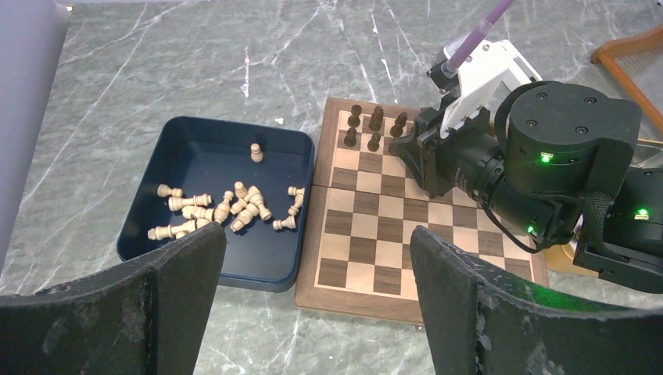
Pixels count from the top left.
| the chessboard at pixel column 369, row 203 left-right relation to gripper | Right. |
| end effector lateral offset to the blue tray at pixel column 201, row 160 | 17 cm left. |
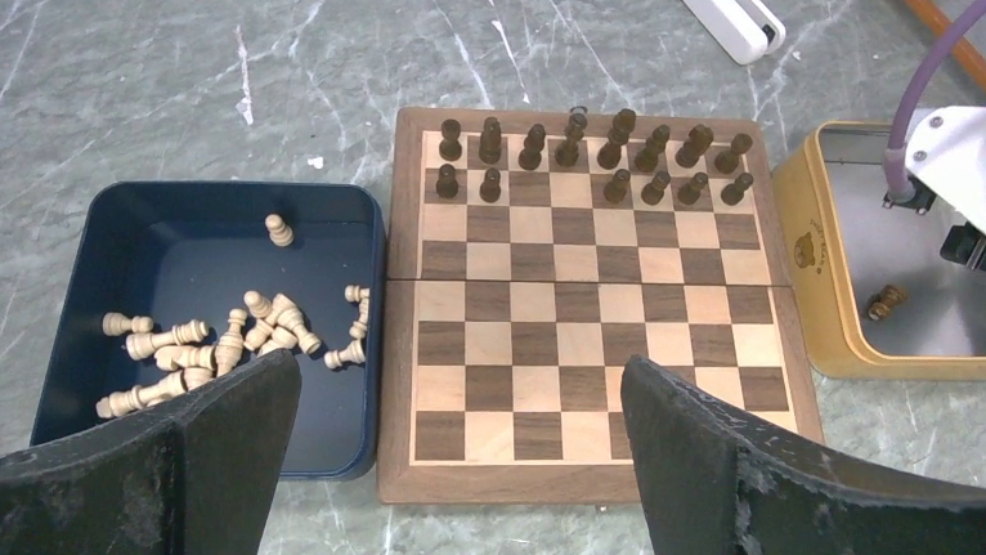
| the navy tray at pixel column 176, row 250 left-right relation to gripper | Left. |
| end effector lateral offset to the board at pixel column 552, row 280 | 5 cm right. |
